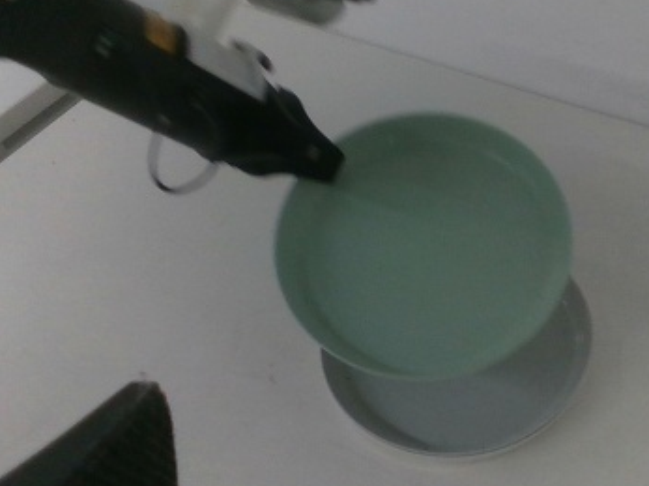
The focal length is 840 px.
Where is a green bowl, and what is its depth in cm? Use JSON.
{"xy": [432, 242], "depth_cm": 51.3}
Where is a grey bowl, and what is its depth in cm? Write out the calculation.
Position in the image: (446, 415)
Edge pixels: (351, 417), (589, 354)
Span in pixels = sqrt((589 - 351)^2 + (417 - 354)^2) = 246 px
Physical span: about 16.2 cm
Depth = focal length * physical span / span in pixels = 840 * 16.2 / 246 = 55.3 cm
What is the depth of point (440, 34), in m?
0.790
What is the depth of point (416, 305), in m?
0.498
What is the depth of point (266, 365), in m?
0.599
